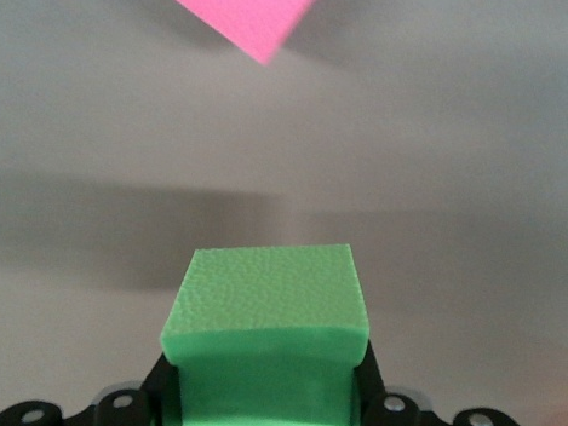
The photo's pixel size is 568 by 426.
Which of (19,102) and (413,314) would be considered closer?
(19,102)

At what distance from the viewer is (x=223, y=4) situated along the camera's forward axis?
0.15 m

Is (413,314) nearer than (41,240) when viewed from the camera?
No

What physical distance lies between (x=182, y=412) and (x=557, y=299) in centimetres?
25.3

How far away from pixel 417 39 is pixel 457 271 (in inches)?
5.49

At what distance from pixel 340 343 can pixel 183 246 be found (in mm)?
151

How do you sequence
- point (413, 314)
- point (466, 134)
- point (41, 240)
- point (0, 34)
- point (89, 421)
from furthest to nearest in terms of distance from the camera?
point (413, 314) > point (41, 240) > point (466, 134) > point (0, 34) > point (89, 421)

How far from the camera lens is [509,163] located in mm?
247

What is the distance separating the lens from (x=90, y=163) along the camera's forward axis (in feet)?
0.79

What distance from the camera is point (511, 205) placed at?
10.19 inches

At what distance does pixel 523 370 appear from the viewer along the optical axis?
0.32 metres

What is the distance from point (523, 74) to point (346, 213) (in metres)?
0.11

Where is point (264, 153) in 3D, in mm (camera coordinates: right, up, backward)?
(-10, 31, -240)

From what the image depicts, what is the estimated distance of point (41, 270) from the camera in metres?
0.27

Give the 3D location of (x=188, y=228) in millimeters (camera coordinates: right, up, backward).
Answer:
(-52, -8, -259)

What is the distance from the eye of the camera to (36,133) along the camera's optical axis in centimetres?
23.1

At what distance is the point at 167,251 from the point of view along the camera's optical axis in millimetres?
265

